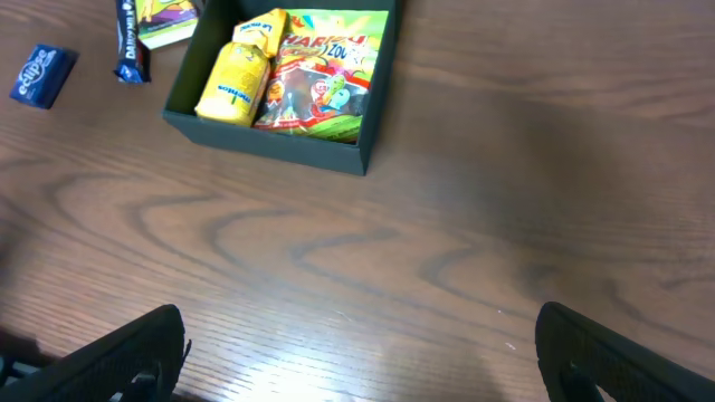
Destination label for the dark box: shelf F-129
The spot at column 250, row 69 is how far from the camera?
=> 378 mm
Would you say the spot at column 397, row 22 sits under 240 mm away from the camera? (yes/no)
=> no
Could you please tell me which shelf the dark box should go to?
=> Shelf F-129
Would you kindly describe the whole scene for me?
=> A dark open box holding a yellow container and a colourful bag of sweets sits on a brown wood-grain table. A few more packaged items lie to the left of the box, including a small blue packet. Two black gripper fingers reach in from the bottom corners of the view.
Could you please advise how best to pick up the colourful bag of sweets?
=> Pinch it gently by an edge of the wrapper and lift it slowly so the bag doesn't tear.
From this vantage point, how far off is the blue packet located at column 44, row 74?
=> 434 mm
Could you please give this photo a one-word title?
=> Treats
